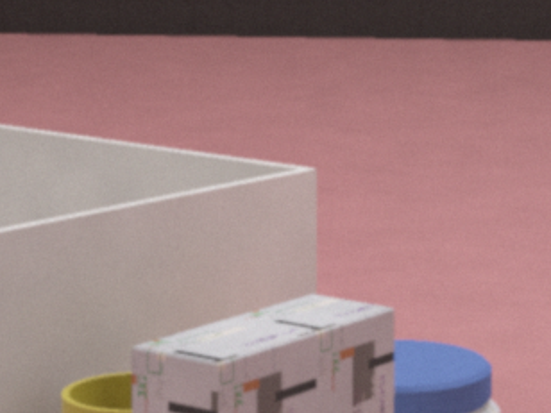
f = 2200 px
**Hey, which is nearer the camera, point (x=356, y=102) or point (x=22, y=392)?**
Going with point (x=22, y=392).

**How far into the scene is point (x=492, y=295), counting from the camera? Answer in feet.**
I'd say 5.2 ft.

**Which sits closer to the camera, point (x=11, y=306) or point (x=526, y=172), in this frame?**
Should be point (x=11, y=306).

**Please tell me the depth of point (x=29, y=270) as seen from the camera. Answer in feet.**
Roughly 3.2 ft from the viewpoint.

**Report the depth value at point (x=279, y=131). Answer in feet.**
7.8 ft or so.

